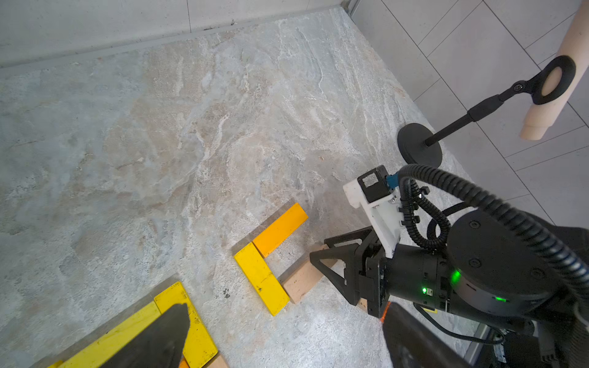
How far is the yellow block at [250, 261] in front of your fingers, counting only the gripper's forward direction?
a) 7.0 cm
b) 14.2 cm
b) 14.2 cm
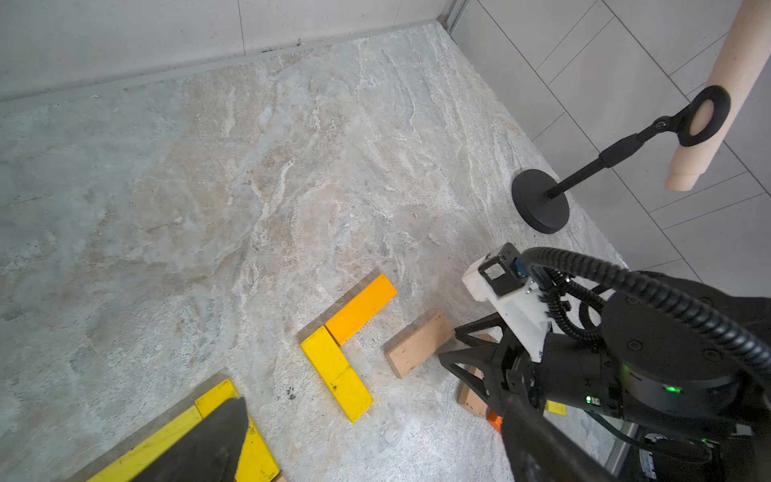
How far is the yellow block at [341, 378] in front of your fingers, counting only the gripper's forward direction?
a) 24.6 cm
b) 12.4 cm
b) 12.4 cm
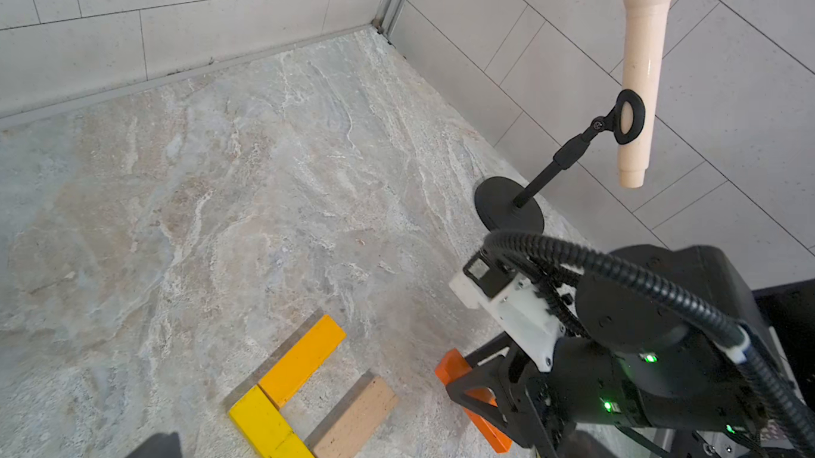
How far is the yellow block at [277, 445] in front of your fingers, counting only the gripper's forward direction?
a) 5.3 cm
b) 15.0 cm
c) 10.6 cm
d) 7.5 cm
b) 15.0 cm
